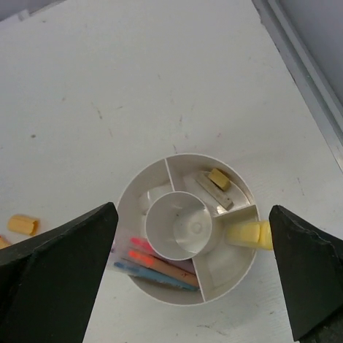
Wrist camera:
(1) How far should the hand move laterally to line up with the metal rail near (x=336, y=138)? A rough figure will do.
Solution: Laterally, the metal rail near (x=336, y=138) lies away from the gripper tips by 7 in to the right.
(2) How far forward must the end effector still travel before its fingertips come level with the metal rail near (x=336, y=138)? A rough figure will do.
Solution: Along where the gripper points, the separation between its tips and the metal rail near (x=336, y=138) is 8 in.
